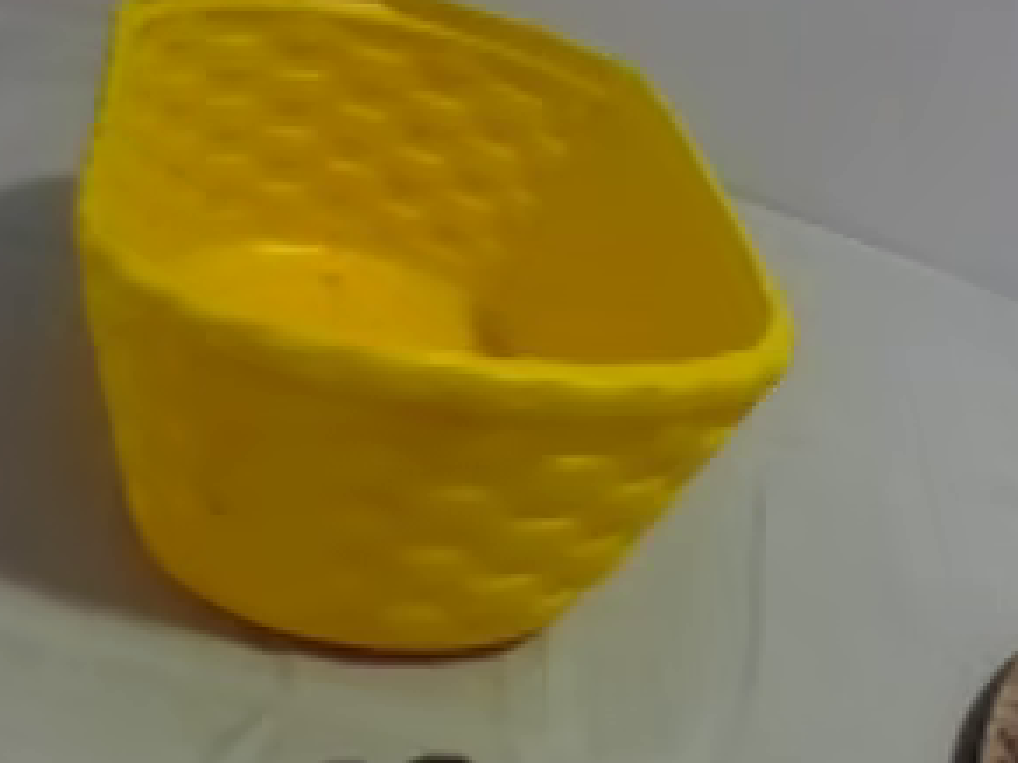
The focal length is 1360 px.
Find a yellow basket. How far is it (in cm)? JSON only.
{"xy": [467, 432], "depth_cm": 31.9}
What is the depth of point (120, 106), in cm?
38.4
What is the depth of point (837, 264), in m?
0.673
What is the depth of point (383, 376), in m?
0.304
